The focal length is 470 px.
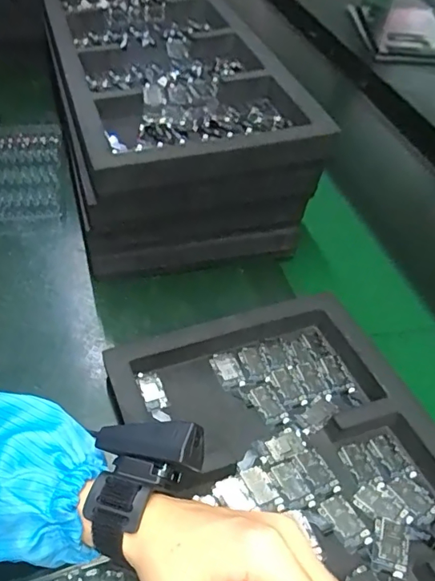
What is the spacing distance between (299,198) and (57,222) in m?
0.268

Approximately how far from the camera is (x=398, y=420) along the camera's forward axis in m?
0.380

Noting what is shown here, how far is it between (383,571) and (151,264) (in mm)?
346

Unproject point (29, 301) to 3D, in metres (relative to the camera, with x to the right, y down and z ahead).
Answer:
(-0.194, 0.012, 0.472)

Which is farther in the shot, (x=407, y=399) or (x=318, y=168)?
(x=318, y=168)

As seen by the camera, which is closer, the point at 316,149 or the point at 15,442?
the point at 15,442

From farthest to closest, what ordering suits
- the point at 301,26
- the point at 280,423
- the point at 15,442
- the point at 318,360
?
the point at 301,26, the point at 318,360, the point at 280,423, the point at 15,442

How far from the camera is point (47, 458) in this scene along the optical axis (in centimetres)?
27.2

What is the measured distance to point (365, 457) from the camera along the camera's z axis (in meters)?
0.368

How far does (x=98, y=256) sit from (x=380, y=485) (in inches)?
12.79

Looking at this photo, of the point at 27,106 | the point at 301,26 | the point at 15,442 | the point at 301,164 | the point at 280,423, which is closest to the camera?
the point at 15,442

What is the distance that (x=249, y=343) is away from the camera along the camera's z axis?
441 millimetres

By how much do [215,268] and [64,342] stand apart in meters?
0.186

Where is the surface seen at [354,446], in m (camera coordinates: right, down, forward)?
(0.107, 0.125, 0.376)

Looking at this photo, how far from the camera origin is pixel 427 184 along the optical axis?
0.737 metres

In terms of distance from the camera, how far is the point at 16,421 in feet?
0.952

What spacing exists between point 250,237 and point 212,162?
0.109 meters

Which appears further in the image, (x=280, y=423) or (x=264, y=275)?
(x=264, y=275)

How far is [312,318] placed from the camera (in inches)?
17.85

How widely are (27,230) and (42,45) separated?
39.4 centimetres

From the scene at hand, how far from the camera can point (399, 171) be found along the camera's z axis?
74.8cm

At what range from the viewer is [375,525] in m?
0.327

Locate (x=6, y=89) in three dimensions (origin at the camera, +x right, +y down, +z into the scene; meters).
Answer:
(-0.332, -0.303, 0.778)
